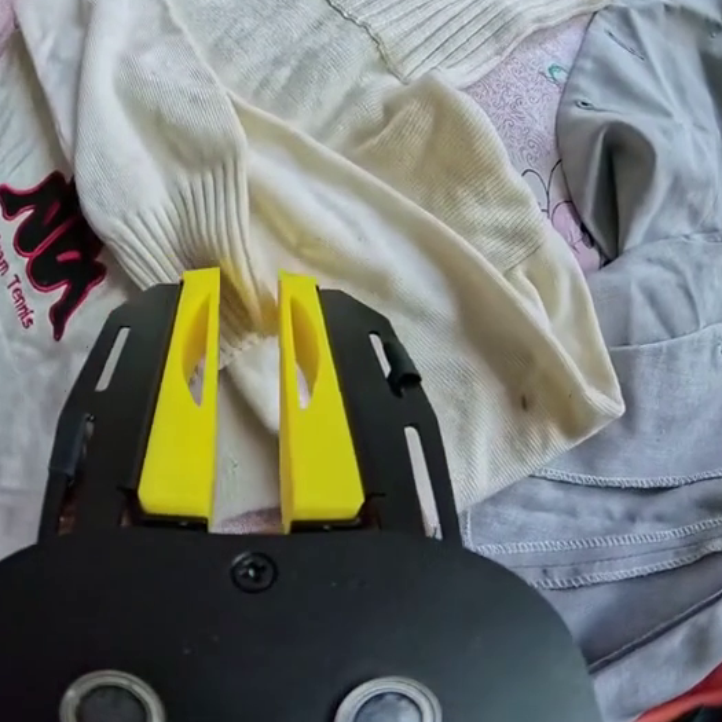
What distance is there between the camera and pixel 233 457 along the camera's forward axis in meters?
0.242

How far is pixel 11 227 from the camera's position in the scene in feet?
0.677

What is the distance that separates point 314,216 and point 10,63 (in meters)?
0.383

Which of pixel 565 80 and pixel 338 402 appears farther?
pixel 565 80

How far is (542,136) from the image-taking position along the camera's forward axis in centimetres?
23.6

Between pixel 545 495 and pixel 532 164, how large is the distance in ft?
0.729

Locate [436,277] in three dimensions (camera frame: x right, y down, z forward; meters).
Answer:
(0.044, -0.045, 0.216)

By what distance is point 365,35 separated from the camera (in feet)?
0.716

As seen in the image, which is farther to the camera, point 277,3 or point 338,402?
point 277,3

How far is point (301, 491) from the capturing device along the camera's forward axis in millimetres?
68

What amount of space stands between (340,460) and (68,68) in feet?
1.081

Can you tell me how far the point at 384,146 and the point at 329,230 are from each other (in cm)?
6.2

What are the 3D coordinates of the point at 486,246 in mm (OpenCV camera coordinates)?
(76, -63, 220)

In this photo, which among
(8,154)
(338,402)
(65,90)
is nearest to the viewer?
(338,402)

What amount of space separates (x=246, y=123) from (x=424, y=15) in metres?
0.172

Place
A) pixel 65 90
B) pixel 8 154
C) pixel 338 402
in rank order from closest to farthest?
pixel 338 402 → pixel 65 90 → pixel 8 154

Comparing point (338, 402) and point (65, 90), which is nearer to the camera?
point (338, 402)

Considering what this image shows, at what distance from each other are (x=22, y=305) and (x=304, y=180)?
0.241m

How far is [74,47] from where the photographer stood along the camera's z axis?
0.170 metres

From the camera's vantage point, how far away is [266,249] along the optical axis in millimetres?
212

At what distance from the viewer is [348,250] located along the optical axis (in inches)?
8.26

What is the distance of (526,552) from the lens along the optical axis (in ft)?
0.842

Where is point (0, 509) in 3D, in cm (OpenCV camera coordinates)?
(-30.6, 16.2, 24.0)
